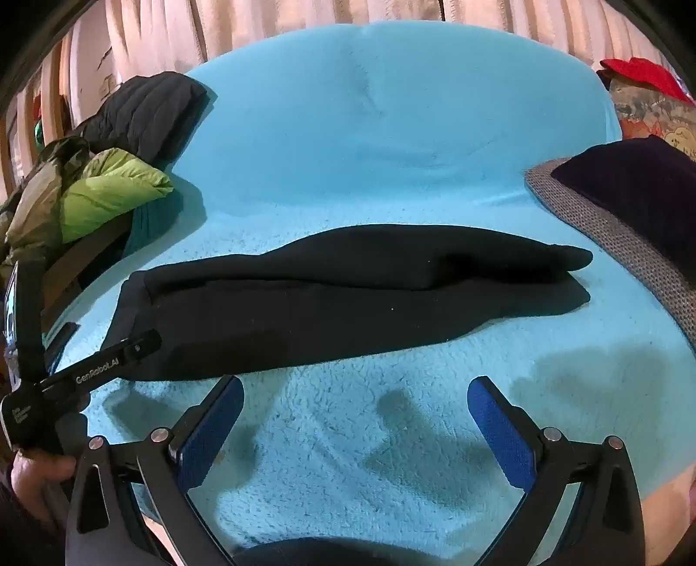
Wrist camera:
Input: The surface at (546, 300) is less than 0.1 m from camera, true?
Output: No.
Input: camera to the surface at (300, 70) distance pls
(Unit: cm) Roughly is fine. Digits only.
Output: 42
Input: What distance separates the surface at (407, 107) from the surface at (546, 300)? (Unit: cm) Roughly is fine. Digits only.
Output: 47
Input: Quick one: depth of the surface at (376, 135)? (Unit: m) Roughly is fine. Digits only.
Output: 0.49
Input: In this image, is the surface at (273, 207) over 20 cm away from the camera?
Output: Yes.
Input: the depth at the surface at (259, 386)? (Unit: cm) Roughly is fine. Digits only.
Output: 21
